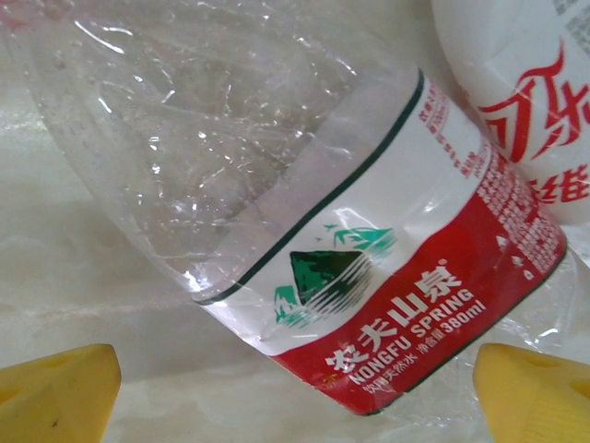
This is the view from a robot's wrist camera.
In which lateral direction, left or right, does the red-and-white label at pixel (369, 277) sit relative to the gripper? right
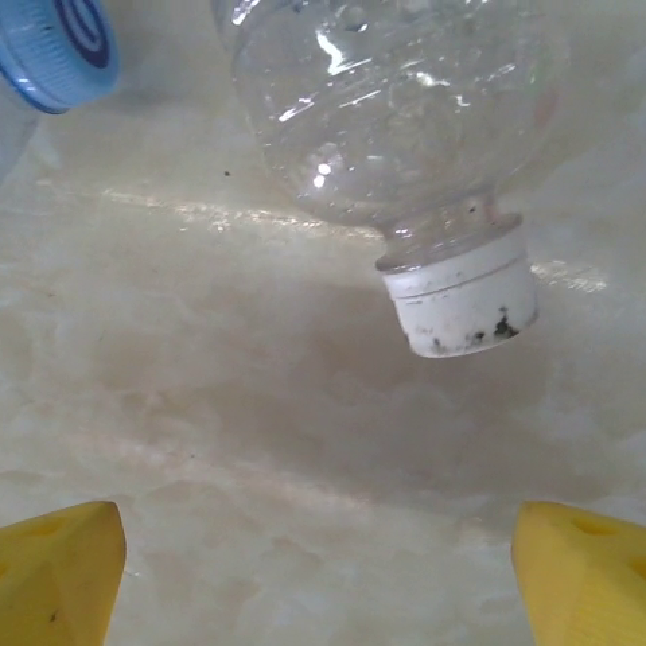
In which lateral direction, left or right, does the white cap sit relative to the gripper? right
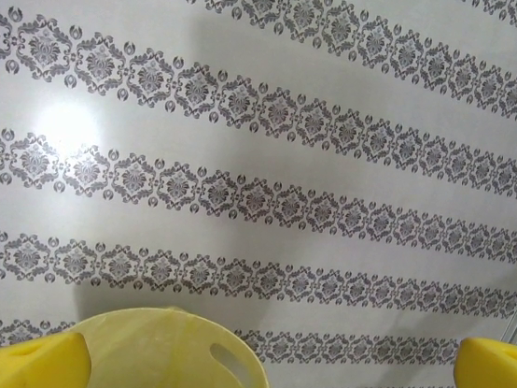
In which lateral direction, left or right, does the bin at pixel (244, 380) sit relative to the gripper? left
